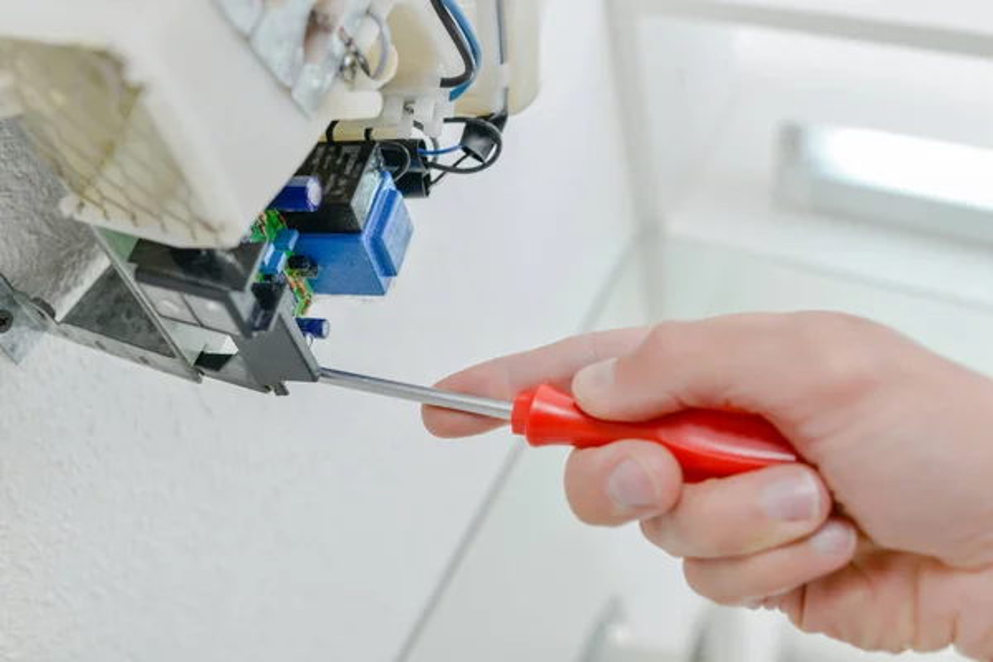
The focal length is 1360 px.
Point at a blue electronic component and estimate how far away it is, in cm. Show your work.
Pixel: (363, 249)
Opposite edges: (316, 293), (406, 207)
Size in pixels = sqrt((406 - 316)^2 + (293 - 207)^2) = 124 px
Physical size: about 4.1 cm
Distance = focal length * physical size / size in pixels = 1360 * 4.1 / 124 = 45.0 cm
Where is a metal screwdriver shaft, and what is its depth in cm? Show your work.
Pixel: (419, 394)
Opposite edges: (321, 374), (512, 412)
Size in pixels = sqrt((512 - 321)^2 + (412 - 374)^2) = 195 px
Physical size: about 6.4 cm
Distance = focal length * physical size / size in pixels = 1360 * 6.4 / 195 = 44.6 cm
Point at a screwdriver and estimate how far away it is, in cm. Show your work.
Pixel: (581, 429)
Opposite edges: (320, 379), (796, 455)
Size in pixels = sqrt((796 - 320)^2 + (455 - 379)^2) = 482 px
Physical size: about 15.6 cm
Distance = focal length * physical size / size in pixels = 1360 * 15.6 / 482 = 44.0 cm
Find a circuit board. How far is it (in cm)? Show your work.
Pixel: (288, 275)
Opposite edges: (260, 215), (307, 315)
Size in pixels = sqrt((307 - 260)^2 + (315 - 215)^2) = 110 px
Physical size: about 3.5 cm
Distance = focal length * physical size / size in pixels = 1360 * 3.5 / 110 = 43.3 cm
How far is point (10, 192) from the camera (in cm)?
39.6
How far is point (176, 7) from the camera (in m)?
0.33
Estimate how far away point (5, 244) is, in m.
0.40
